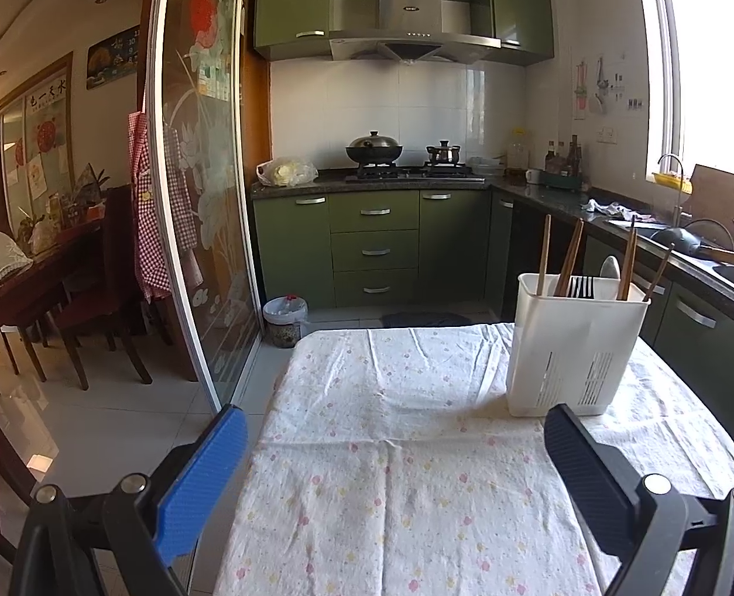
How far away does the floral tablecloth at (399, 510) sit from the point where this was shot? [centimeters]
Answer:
Measured from the camera, the floral tablecloth at (399, 510) is 28.4 cm away.
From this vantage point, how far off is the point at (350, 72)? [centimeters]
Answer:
The photo places the point at (350, 72) at a depth of 200.8 cm.
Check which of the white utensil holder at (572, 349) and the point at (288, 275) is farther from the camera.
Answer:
Comparing how far the white utensil holder at (572, 349) and the point at (288, 275) are from the camera, the farther is the point at (288, 275).
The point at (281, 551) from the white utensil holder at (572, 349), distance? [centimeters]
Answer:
Taking depth into account, the point at (281, 551) and the white utensil holder at (572, 349) are 34.0 cm apart.
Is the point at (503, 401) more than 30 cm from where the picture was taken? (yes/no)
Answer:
yes
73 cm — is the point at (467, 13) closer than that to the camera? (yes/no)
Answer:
no
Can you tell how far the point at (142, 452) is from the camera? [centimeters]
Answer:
Along the camera's viewing axis, the point at (142, 452) is 118.2 cm out.
